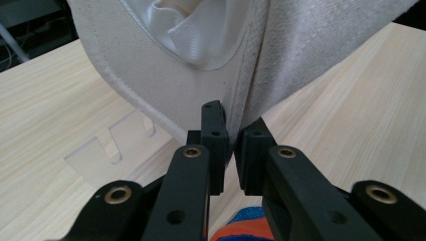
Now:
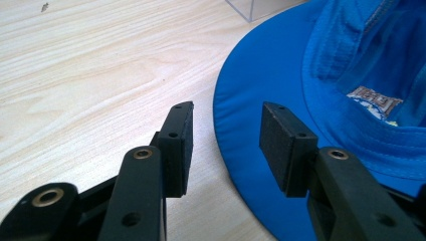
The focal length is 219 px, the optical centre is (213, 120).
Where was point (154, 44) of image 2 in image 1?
out of view
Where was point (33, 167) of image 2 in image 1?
out of view
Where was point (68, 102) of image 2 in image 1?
out of view
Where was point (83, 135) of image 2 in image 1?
out of view
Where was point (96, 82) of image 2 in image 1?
out of view
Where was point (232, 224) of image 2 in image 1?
out of view
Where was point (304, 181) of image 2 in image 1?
on the gripper
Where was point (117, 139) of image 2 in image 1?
out of view
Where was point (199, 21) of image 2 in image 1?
out of view
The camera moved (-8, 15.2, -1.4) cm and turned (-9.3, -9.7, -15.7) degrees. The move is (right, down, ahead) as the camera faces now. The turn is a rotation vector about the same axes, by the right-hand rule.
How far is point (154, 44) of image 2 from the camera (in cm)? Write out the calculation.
In image 1: out of view, so can't triangulate
Estimated depth ~ 19.8 cm
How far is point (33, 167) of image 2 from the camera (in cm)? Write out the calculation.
In image 1: out of view, so can't triangulate
Estimated depth ~ 14.2 cm
